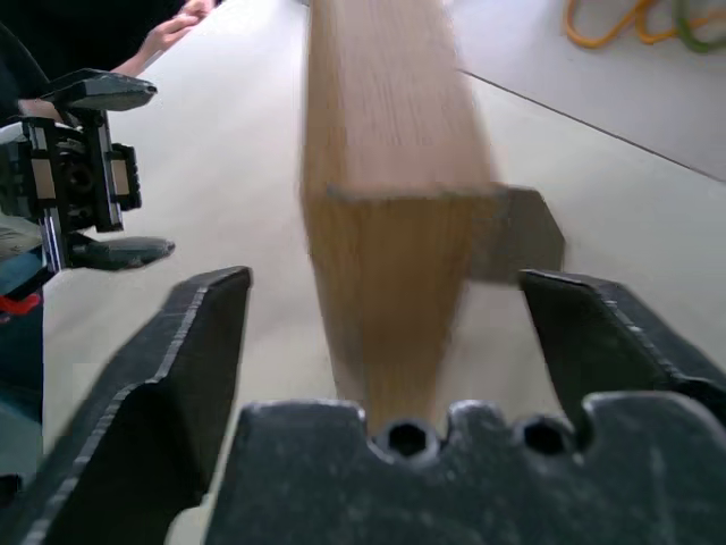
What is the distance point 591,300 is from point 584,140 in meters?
0.191

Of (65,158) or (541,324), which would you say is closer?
(541,324)

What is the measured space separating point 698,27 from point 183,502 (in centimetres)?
31.5

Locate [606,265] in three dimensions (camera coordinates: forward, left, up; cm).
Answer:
(18.7, -10.5, 0.3)

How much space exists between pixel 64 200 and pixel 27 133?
3.2cm

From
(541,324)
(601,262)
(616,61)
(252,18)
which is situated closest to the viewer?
(541,324)

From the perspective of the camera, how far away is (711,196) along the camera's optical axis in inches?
7.36

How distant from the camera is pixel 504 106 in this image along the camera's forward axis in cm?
27.4

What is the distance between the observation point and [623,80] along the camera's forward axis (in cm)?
24.3

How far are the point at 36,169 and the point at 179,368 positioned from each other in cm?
19.5

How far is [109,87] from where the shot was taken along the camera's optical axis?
0.630ft

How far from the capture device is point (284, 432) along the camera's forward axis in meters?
0.054

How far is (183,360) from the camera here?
64mm

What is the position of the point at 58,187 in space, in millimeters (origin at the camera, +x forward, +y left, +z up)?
(210, 142, 40)

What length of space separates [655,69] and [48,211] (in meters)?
0.317

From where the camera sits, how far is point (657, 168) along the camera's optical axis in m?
0.206

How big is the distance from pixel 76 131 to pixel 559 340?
23.5 centimetres

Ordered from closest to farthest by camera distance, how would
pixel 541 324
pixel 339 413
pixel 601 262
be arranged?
pixel 339 413
pixel 541 324
pixel 601 262

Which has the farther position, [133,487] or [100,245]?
[100,245]

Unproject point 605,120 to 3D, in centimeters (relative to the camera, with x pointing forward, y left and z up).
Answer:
(23.4, -13.1, 8.0)

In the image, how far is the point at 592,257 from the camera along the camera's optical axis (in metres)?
0.191

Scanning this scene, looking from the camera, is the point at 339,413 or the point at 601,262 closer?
the point at 339,413

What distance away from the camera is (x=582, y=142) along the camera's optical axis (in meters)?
0.233
